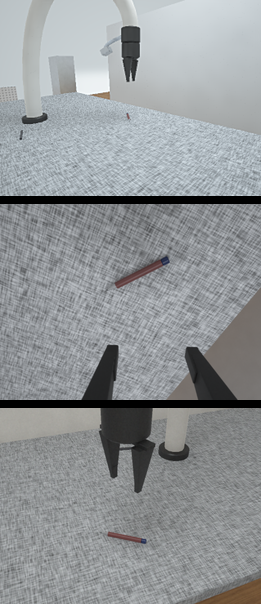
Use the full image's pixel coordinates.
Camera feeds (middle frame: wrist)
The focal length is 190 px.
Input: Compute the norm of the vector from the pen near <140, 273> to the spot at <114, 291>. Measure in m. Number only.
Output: 0.047
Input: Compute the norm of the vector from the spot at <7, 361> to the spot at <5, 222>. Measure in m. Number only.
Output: 0.241
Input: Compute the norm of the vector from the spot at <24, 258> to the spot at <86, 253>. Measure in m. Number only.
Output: 0.087
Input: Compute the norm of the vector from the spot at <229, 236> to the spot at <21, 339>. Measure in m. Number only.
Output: 0.348
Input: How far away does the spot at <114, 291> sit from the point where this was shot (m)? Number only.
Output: 0.273
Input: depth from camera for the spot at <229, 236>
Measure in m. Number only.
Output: 0.234
